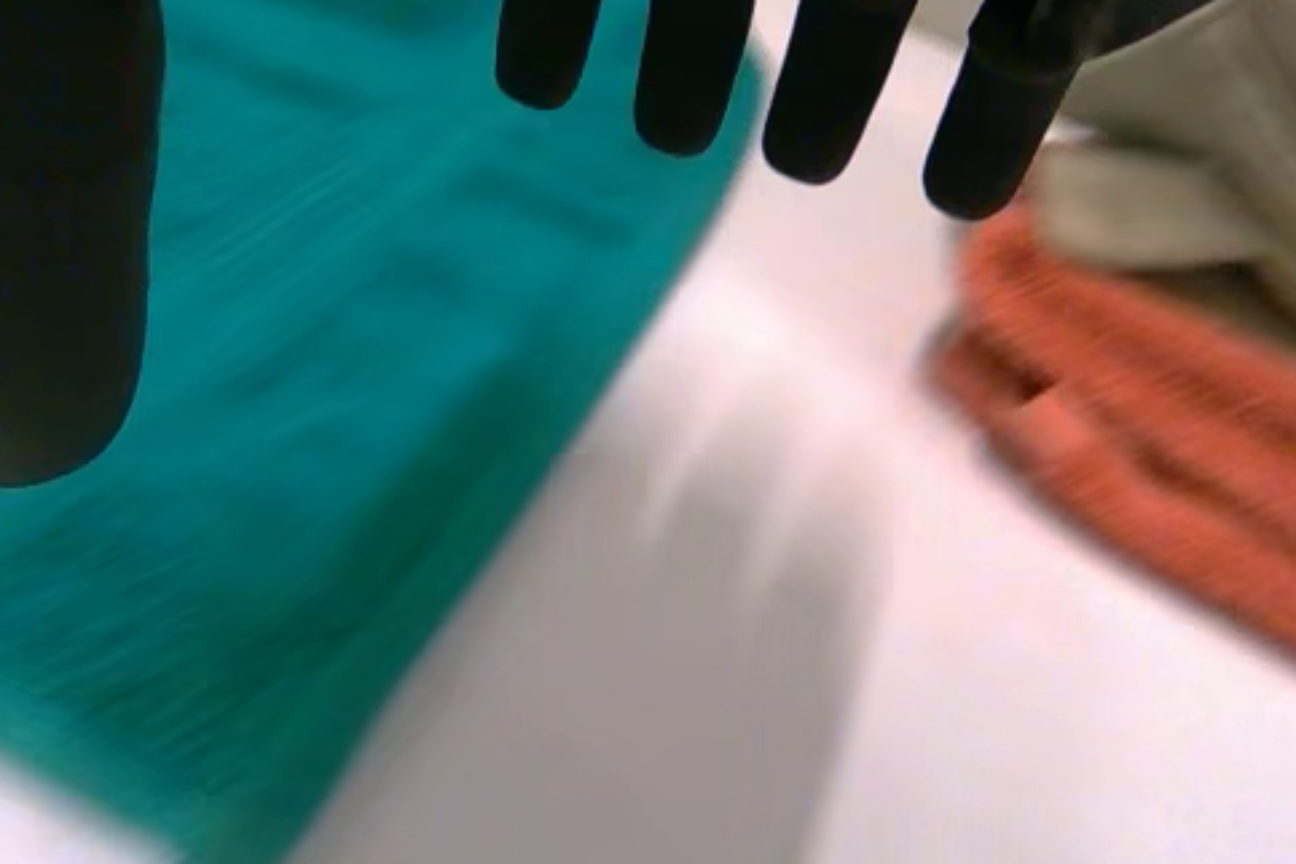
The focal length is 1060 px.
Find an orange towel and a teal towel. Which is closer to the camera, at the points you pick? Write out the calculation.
Orange towel: pixel (1238, 465), depth ≈ 23.1 cm
Teal towel: pixel (409, 264), depth ≈ 26.7 cm
Comparison: 23.1 < 26.7
Answer: orange towel
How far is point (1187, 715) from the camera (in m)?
0.220
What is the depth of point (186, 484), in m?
0.192
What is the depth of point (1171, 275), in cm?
24.2
